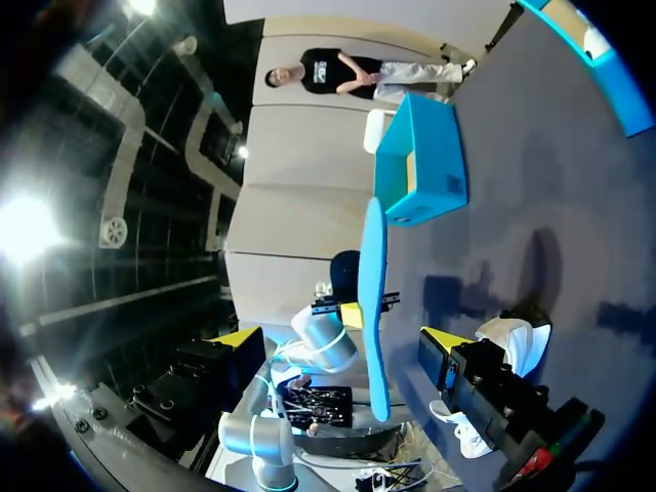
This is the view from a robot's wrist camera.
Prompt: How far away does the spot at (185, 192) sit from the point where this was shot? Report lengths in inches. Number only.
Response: 146.4

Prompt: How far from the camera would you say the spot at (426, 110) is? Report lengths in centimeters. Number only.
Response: 43.3

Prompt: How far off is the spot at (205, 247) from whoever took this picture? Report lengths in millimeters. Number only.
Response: 4836

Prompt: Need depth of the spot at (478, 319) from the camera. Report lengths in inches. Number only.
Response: 14.5

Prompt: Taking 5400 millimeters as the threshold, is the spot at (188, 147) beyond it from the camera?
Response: no

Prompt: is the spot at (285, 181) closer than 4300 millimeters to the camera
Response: yes

